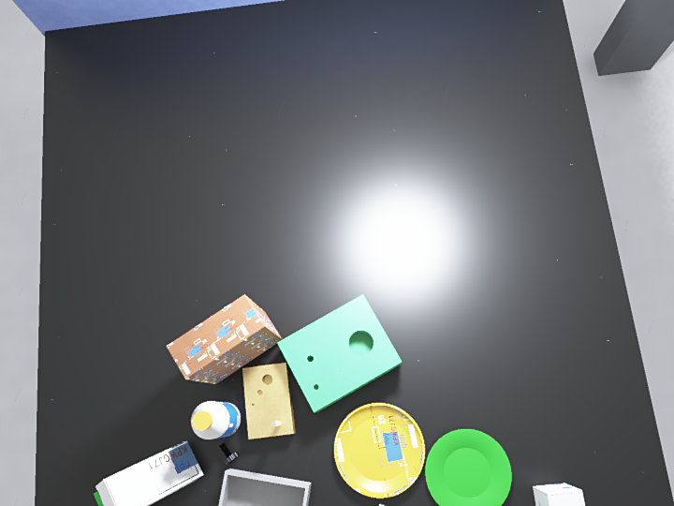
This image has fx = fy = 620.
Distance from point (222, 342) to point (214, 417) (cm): 13 cm
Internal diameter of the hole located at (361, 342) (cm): 4 cm
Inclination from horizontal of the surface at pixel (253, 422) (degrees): 0°
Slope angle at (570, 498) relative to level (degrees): 0°
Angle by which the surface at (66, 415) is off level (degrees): 0°
